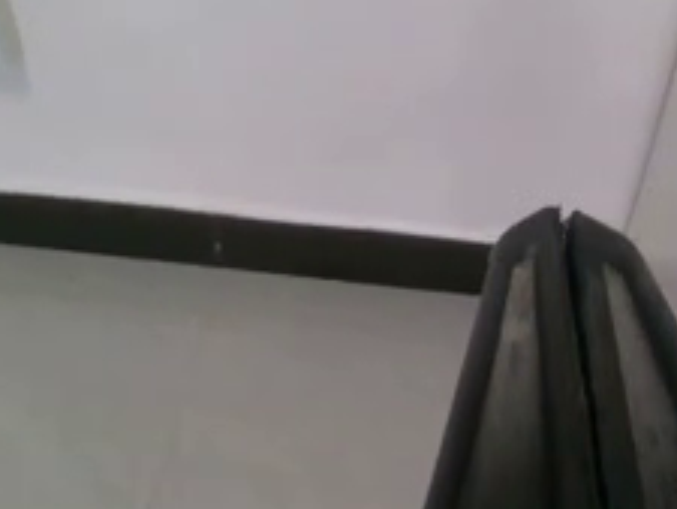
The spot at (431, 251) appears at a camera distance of 96.2 centimetres.
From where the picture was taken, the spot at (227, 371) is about 93.8 centimetres away.
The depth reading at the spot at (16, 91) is 89.9 centimetres.
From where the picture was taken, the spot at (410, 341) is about 96.3 centimetres away.
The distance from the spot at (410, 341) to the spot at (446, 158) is 19.1 centimetres.
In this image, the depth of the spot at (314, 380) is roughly 93.3 centimetres.
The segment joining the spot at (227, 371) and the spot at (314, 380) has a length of 8.2 centimetres.
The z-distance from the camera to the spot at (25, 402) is 91.6 centimetres.
